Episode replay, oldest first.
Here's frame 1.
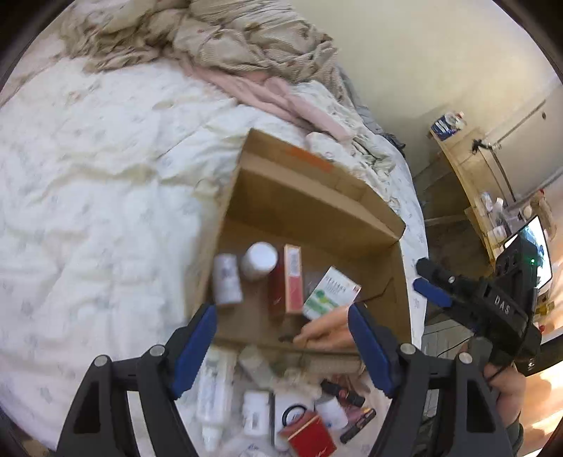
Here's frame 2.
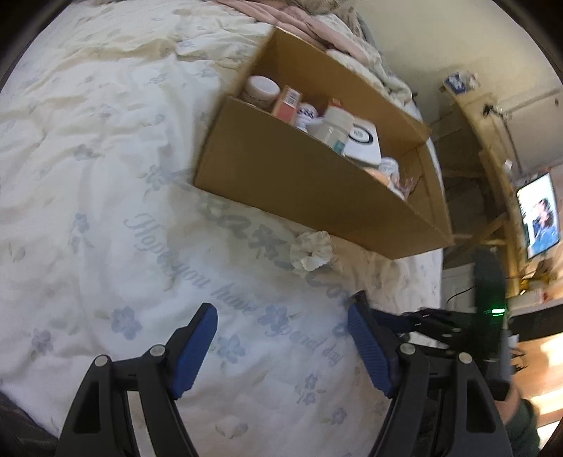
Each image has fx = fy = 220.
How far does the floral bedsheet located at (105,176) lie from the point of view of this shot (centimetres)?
~13.5 centimeters.

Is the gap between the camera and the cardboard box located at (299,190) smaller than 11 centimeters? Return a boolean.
False

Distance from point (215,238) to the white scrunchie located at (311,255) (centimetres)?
~8.7 centimeters.

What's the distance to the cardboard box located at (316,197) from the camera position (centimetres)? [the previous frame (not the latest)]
~29.3 centimeters.

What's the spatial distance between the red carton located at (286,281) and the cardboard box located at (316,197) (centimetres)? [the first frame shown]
~12.2 centimeters.

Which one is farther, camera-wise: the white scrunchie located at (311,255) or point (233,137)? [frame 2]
The white scrunchie located at (311,255).

